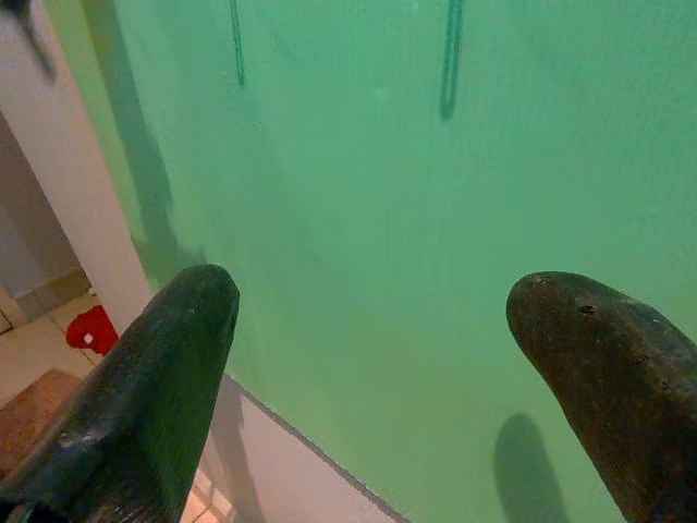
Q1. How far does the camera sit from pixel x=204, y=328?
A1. About 3.1 in

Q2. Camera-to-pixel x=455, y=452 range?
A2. About 7.8 in

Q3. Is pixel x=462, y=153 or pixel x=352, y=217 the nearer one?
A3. Pixel x=462, y=153

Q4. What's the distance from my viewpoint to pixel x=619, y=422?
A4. About 2.7 in

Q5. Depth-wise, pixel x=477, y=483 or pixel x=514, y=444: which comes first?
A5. Pixel x=514, y=444

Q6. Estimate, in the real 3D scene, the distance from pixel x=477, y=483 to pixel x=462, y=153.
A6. About 5.9 in

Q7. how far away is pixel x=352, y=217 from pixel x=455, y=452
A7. About 4.6 in

